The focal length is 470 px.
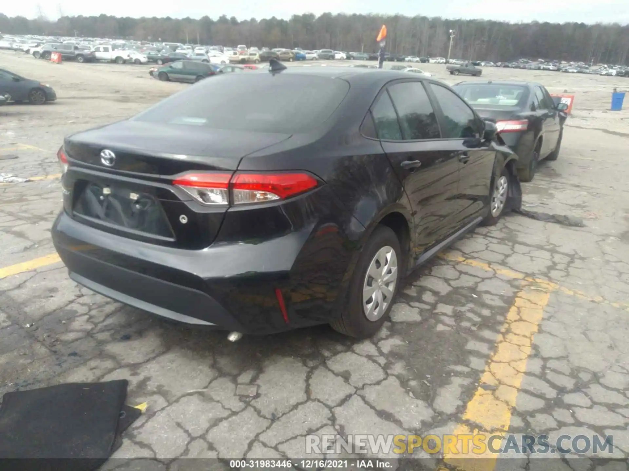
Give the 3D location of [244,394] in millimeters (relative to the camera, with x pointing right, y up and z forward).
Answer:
(-381, -875, 2559)

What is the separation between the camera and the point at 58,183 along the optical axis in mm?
6539

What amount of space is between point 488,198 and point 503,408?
2761mm

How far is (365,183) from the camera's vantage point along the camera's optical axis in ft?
8.75

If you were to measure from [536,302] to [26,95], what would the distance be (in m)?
17.3

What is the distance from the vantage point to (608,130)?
1572cm

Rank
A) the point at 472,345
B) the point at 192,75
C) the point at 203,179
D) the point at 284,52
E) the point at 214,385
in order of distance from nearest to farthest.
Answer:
the point at 203,179 → the point at 214,385 → the point at 472,345 → the point at 192,75 → the point at 284,52

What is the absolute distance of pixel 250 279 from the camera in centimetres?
225

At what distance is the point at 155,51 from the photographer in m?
52.8

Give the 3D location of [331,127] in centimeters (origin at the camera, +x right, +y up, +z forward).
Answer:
(9, 60, 260)

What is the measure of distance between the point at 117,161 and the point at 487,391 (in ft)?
7.84

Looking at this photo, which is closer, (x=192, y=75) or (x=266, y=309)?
(x=266, y=309)

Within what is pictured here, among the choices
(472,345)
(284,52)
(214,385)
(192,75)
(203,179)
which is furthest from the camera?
(284,52)

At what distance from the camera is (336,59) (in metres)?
71.1

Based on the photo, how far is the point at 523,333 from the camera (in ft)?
10.7

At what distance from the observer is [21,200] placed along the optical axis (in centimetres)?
570

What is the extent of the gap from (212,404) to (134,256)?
0.88m

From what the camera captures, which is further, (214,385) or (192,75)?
(192,75)

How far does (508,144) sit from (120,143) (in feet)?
19.4

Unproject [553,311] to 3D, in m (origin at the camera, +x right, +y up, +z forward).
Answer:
(1.84, -0.59, 3.59)

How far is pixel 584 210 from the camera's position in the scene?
20.6ft

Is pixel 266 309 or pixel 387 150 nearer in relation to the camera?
pixel 266 309

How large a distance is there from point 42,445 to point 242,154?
5.34 ft
